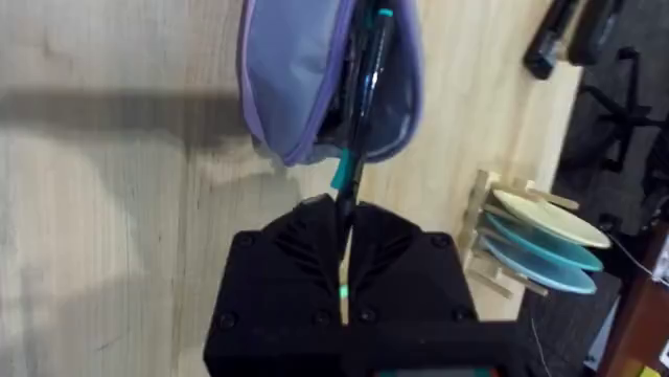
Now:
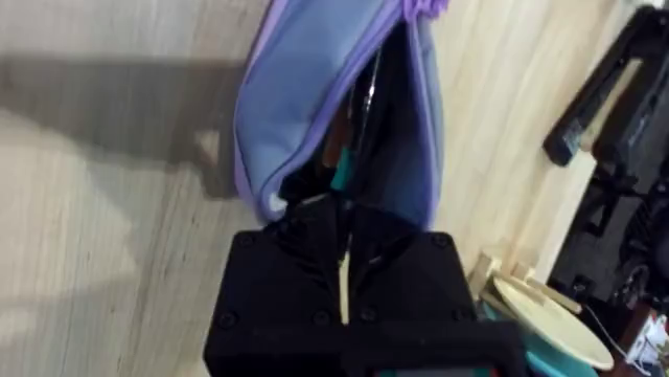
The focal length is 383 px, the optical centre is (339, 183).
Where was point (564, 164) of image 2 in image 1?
[547, 77]
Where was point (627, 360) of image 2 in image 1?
[654, 278]
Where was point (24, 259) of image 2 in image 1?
[86, 199]
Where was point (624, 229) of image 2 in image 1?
[644, 162]
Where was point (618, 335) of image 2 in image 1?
[641, 257]
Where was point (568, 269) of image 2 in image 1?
[591, 208]
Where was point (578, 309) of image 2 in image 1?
[575, 206]
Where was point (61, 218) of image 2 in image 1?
[108, 162]
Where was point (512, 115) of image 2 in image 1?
[487, 36]
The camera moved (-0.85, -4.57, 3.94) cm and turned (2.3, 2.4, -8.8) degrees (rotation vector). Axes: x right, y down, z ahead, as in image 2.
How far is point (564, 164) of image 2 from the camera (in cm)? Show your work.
Match in image 1: (547, 77)
Lens distortion: small
Without the rotation = (547, 77) rotated by (-2.3, -2.4, 8.8) degrees = (537, 126)
Shift in y = 126 - 164 = -38 px
Pixels from centre = 126 - 183 = -57 px
Depth = (focal length * move down - pixels from centre * move ahead) / shift = (383 * (-4.57) - (-57) * 3.94) / (-38) = (-1750.31 - (-224.58)) / (-38) = -1525.73 / (-38) = 40.2 cm
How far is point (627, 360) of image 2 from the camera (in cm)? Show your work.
Match in image 1: (654, 278)
Lens distortion: small
Without the rotation = (654, 278) rotated by (-2.3, -2.4, 8.8) degrees = (613, 336)
Shift in y = 336 - 360 = -24 px
Pixels from centre = 336 - 183 = 153 px
Depth = (focal length * move down - pixels from centre * move ahead) / shift = (383 * (-4.57) - 153 * 3.94) / (-24) = (-1750.31 - 602.82) / (-24) = -2353.13 / (-24) = 98.0 cm
